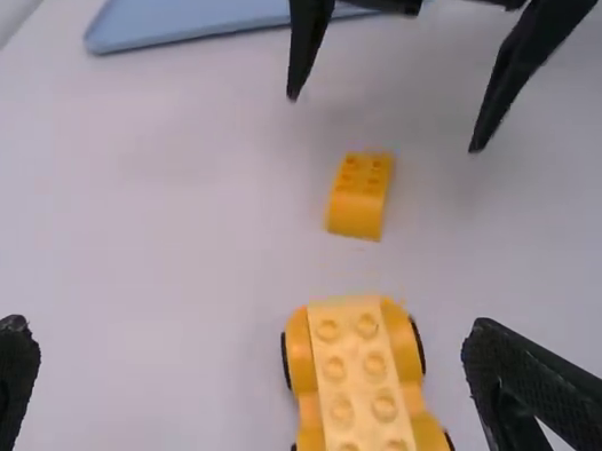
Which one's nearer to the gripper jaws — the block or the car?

The car.

